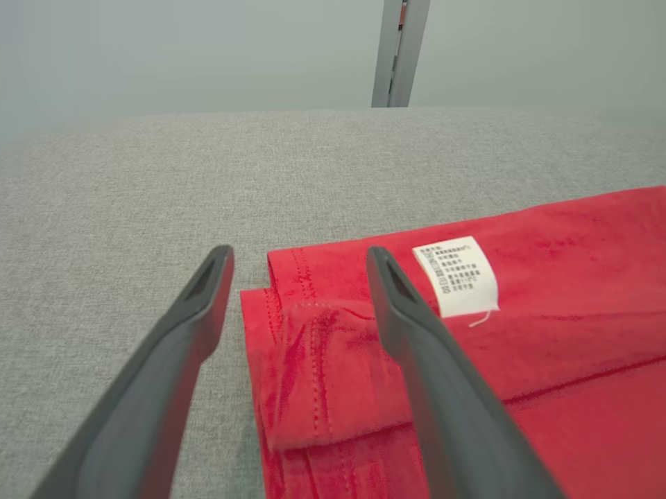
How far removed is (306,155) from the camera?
0.909ft

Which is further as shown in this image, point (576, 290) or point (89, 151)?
point (89, 151)

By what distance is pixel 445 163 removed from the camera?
277 mm

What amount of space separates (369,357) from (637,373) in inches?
4.87

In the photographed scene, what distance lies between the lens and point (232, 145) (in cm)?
28.7

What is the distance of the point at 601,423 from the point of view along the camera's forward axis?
0.15m

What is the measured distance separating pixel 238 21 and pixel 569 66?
0.62m

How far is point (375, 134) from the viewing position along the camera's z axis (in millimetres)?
315

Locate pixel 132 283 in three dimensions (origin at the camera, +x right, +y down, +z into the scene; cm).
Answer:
(-11.0, 1.9, 17.6)

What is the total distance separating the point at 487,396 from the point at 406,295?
0.03m

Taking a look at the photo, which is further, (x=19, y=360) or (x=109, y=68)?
(x=109, y=68)

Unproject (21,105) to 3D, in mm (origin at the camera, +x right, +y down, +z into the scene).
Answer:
(-594, -277, 553)

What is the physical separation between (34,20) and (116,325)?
2.141ft

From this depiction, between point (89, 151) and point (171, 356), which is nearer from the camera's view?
point (171, 356)

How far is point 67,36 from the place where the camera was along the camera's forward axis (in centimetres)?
49.6

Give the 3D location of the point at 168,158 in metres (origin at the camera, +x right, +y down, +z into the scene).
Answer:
(-0.139, -0.078, 0.270)

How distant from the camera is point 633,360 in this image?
0.16 m

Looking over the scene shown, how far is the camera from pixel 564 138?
0.32 m

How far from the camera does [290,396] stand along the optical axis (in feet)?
0.42

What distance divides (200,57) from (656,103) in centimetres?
93.4

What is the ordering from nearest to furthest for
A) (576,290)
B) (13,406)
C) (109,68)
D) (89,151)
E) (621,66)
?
(13,406)
(576,290)
(89,151)
(109,68)
(621,66)

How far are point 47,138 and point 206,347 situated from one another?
0.38m

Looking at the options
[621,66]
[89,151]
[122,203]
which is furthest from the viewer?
[621,66]
